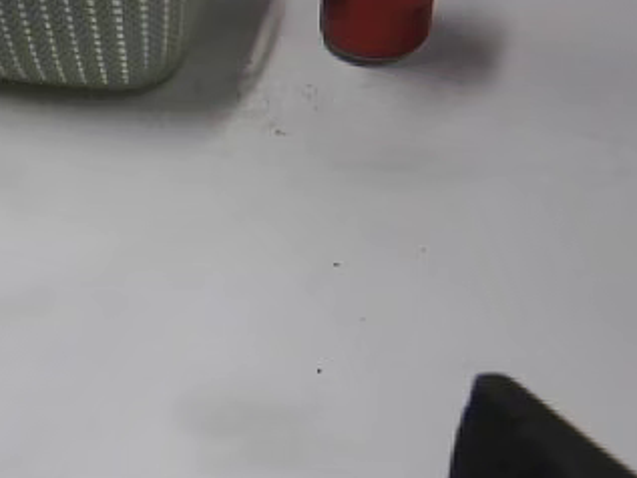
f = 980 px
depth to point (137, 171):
44.2 cm
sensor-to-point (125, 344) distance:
37.9 cm
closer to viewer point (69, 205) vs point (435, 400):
Point (435, 400)
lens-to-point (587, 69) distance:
48.8 cm
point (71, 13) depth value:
41.2 cm
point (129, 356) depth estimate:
37.5 cm
